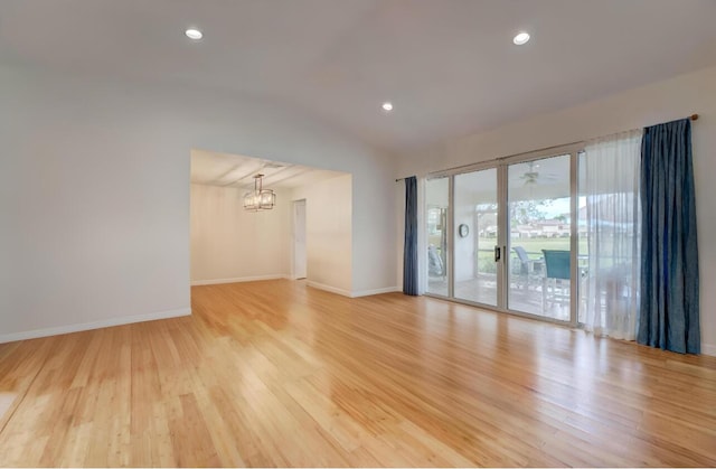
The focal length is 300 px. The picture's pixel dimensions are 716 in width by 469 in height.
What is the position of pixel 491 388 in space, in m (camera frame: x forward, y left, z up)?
(2.40, -1.08, -1.25)

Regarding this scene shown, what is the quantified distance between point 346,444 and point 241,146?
4.36m

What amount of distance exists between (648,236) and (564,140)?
1.57 m

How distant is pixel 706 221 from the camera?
3107 mm

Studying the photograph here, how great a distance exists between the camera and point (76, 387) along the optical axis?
2.41 meters

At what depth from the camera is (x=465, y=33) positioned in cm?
309

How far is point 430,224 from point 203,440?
201 inches

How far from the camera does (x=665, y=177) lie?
325 centimetres

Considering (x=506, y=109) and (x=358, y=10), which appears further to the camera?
(x=506, y=109)

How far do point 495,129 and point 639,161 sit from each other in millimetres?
1914

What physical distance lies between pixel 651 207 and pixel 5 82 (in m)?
7.52

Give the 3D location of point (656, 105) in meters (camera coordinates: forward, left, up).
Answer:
(3.36, -3.38, 1.46)

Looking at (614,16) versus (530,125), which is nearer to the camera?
(614,16)

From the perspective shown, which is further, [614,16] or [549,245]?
[549,245]

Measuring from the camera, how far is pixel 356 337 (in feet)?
12.0

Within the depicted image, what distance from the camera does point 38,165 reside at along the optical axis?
360 centimetres

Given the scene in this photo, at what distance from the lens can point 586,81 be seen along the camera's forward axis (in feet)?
11.4

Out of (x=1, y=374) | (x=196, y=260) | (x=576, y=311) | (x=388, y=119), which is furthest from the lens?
(x=196, y=260)

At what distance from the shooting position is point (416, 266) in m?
6.04

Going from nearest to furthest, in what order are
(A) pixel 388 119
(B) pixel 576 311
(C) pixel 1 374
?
(C) pixel 1 374, (B) pixel 576 311, (A) pixel 388 119

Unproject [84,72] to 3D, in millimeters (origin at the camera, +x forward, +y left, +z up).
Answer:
(3744, 3449, 2045)

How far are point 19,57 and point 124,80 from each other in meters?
0.94

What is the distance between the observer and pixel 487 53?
3.31 metres
